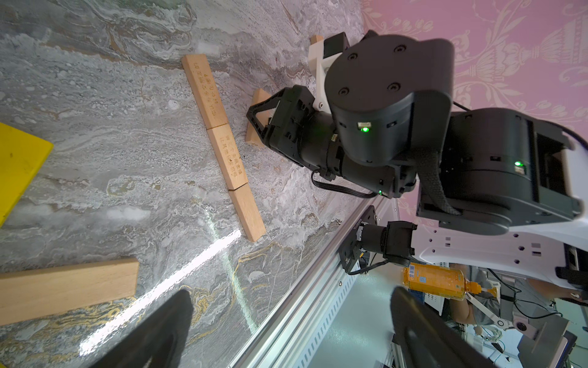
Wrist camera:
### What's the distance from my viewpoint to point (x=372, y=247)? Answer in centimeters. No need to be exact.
50 cm.

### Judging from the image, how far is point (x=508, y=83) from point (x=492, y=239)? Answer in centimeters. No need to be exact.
40 cm.

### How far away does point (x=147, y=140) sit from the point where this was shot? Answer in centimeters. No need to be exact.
21 cm.

